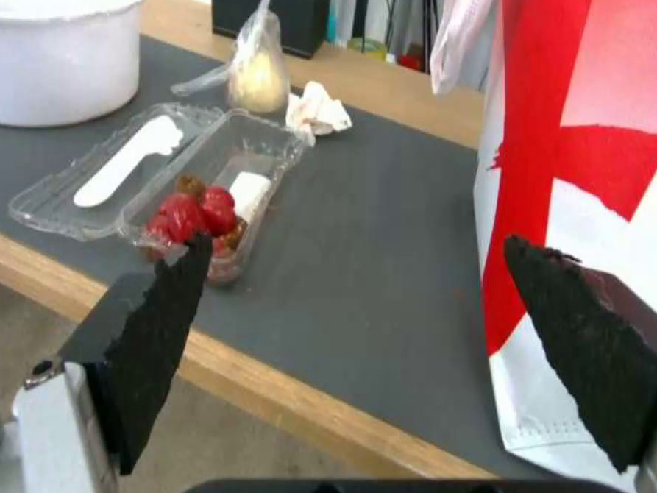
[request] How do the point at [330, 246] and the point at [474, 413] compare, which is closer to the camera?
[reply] Between the point at [474, 413] and the point at [330, 246], the nearer to the camera turns out to be the point at [474, 413].
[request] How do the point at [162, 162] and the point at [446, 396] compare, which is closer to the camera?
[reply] Between the point at [446, 396] and the point at [162, 162], the nearer to the camera turns out to be the point at [446, 396].
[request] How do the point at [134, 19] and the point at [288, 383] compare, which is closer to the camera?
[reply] Between the point at [288, 383] and the point at [134, 19], the nearer to the camera turns out to be the point at [288, 383].
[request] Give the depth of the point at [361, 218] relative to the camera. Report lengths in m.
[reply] The distance between the lens and the point at [361, 218] is 0.377 metres.
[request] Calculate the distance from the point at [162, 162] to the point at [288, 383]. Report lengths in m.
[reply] A straight line from the point at [162, 162] to the point at [288, 383] would be 0.229 metres long.
